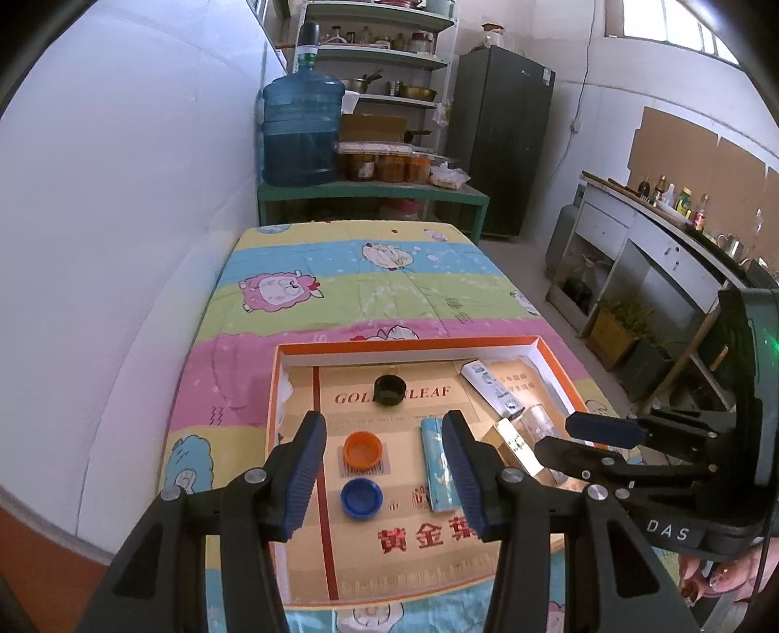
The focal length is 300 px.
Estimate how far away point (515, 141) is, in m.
1.60
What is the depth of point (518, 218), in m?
2.07
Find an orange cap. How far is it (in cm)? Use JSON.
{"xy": [363, 449], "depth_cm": 22.7}
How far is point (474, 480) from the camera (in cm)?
7.8
